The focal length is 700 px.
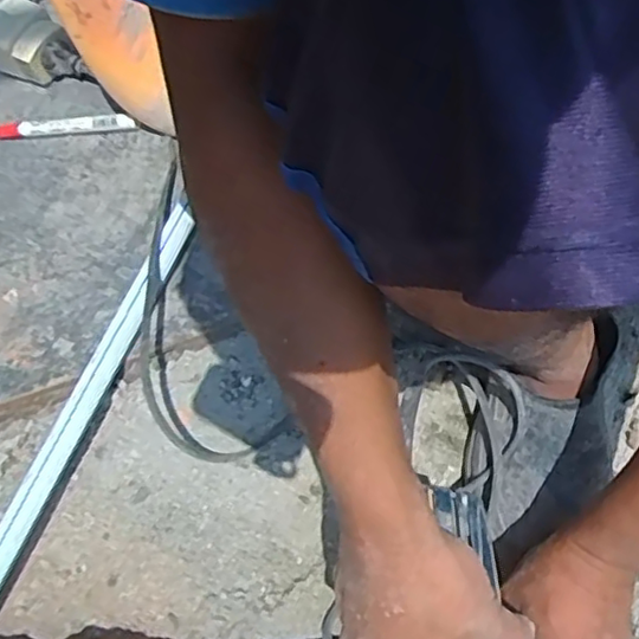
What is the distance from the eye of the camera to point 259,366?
617mm

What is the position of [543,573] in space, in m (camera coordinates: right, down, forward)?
(0.136, 0.150, 0.405)

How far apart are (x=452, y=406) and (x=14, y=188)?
0.470 m

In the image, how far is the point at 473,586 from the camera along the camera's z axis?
0.337 meters

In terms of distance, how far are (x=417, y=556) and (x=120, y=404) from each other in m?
0.361

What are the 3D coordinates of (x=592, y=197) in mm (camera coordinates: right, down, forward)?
(58, -26, 139)

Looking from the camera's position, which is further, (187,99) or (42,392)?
(42,392)

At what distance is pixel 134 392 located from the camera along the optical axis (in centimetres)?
61.8

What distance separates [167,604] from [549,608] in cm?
30.9

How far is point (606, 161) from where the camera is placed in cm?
13.7

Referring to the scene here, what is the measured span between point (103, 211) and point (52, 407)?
184mm

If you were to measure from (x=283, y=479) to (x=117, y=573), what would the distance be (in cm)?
14.4

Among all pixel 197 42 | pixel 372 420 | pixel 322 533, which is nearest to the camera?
pixel 197 42

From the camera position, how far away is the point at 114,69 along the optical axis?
2.166 ft

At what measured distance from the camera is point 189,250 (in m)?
0.629

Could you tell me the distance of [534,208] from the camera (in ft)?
0.466

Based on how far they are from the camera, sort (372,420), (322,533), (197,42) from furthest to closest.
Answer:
(322,533), (372,420), (197,42)

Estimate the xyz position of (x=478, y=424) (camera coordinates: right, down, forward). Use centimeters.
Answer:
(13.1, 8.3, 54.7)

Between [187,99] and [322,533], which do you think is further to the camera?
[322,533]

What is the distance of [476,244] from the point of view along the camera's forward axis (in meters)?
0.155

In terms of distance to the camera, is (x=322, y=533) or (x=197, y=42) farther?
(x=322, y=533)

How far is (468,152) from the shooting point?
148 mm

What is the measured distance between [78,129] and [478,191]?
655 millimetres
